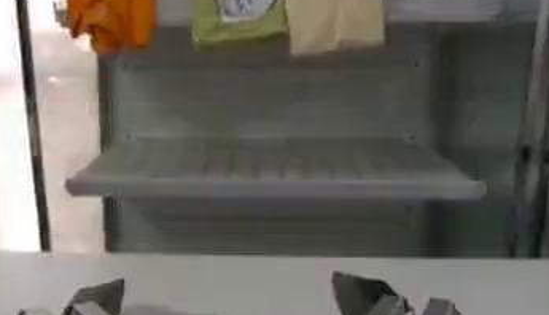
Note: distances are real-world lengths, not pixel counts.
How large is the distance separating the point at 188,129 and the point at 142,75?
0.647 feet

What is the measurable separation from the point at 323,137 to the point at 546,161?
59.5 centimetres

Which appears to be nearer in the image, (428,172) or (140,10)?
(140,10)

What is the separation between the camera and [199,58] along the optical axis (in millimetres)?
1440

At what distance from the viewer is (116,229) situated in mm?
1514

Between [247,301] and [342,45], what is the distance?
698 millimetres

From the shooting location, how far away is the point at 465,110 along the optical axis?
4.672ft

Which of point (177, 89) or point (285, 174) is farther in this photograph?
point (177, 89)

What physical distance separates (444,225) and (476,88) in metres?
0.377

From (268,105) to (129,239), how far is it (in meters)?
0.564

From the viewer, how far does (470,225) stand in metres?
1.477

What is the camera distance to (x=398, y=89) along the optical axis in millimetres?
1462

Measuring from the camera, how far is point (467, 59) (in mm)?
1399

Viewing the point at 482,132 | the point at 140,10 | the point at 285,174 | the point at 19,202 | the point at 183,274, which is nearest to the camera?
the point at 183,274

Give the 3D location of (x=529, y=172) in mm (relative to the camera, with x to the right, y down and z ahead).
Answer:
(472, 30, 1034)

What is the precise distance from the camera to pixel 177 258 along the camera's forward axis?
1.936ft

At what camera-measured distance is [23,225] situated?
179.0 centimetres

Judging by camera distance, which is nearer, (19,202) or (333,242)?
(333,242)

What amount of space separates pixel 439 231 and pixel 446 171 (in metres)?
0.326

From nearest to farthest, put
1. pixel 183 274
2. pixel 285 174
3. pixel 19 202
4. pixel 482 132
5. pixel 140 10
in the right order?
pixel 183 274, pixel 140 10, pixel 285 174, pixel 482 132, pixel 19 202

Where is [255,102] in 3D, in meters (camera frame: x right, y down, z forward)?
(-0.057, -0.150, 1.468)

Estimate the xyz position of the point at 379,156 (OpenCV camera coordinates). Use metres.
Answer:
(0.253, -0.001, 1.326)

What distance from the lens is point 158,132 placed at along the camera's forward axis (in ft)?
4.872
